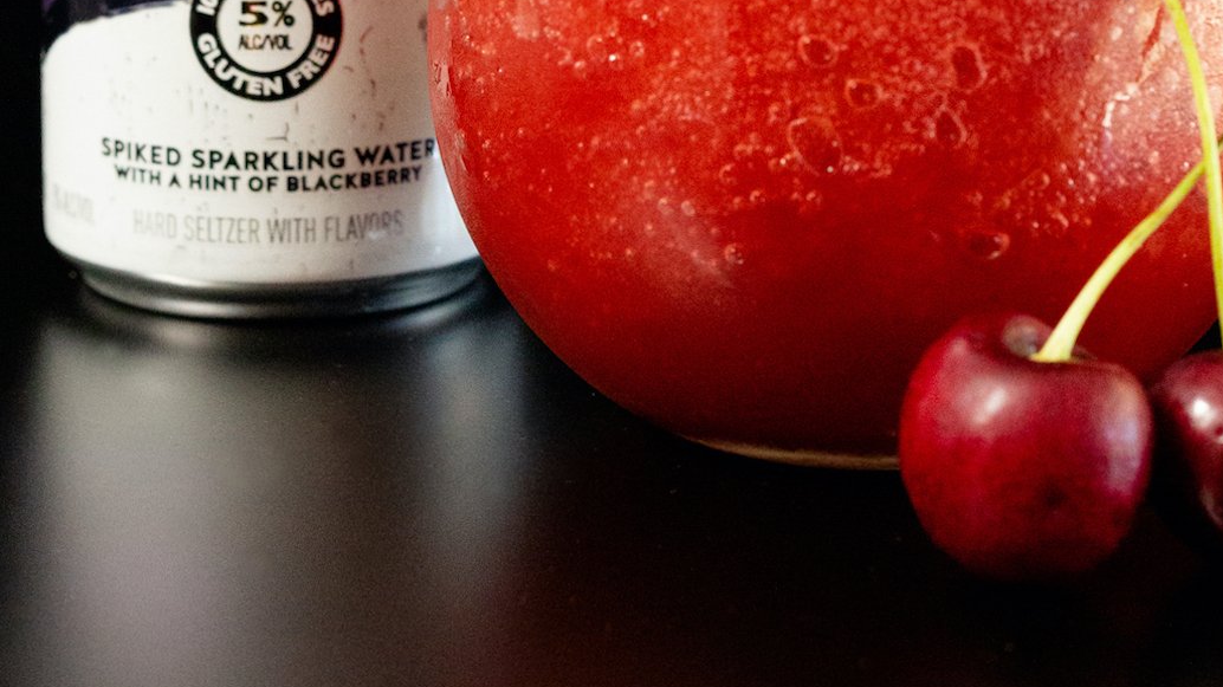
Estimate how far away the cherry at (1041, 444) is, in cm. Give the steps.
Endpoints: (1024, 314), (1024, 576)
Real size ≈ 2.5 cm
Size in pixels = 576 - 314 = 262 px
Focal length ≈ 5140 px
Depth = focal length · real size / size in pixels = 5140 · 2.5 / 262 = 49.0 cm
